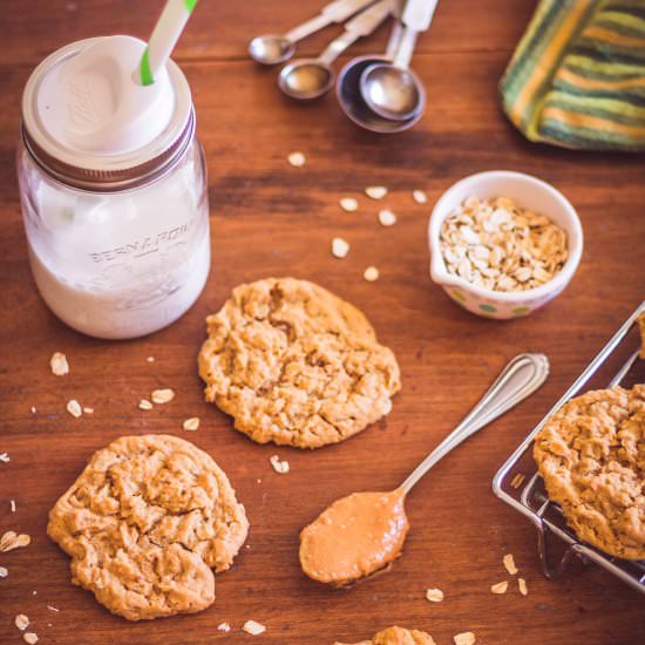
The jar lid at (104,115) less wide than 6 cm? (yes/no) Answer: no
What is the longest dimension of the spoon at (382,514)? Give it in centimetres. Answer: The length of the spoon at (382,514) is about 14.6 cm.
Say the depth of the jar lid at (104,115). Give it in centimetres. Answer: The image puts the jar lid at (104,115) at a depth of 59.0 cm.
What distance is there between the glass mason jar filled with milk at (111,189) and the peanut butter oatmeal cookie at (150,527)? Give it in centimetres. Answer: The distance separating the glass mason jar filled with milk at (111,189) and the peanut butter oatmeal cookie at (150,527) is roughly 15.5 cm.
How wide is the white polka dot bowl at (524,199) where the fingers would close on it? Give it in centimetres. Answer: The white polka dot bowl at (524,199) has a width of 7.5 cm.
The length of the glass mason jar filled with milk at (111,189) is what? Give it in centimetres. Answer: From one end to the other, the glass mason jar filled with milk at (111,189) is roughly 13.1 cm.
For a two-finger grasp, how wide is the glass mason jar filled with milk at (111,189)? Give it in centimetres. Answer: Side to side, the width of the glass mason jar filled with milk at (111,189) is about 8.0 cm.
